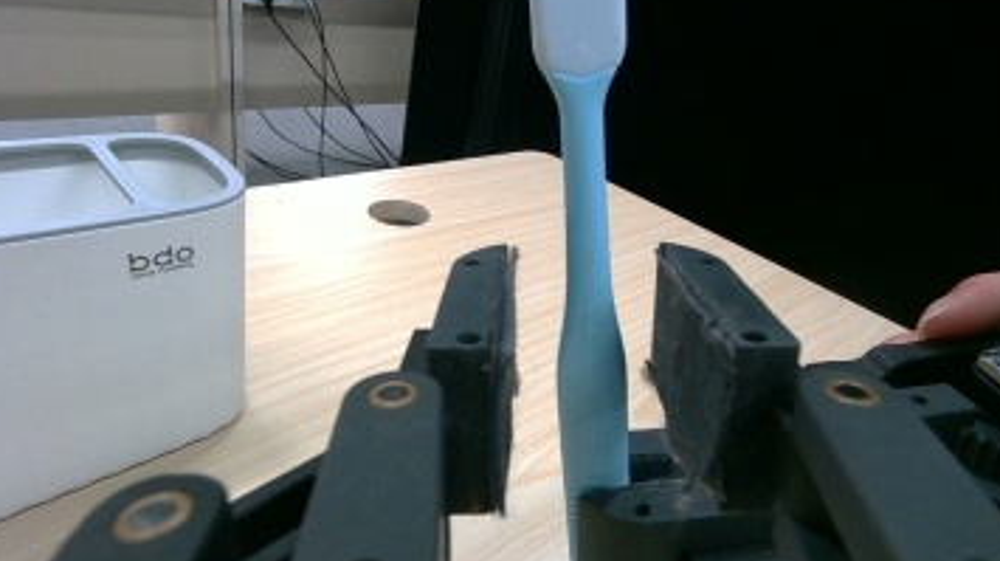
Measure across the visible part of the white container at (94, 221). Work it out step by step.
Actual size ≈ 13.2 cm
Edges: (91, 136), (91, 480)
Size in pixels = 480 - 136 = 344 px
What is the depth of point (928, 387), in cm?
14.2
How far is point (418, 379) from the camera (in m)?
0.072
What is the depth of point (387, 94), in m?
1.833
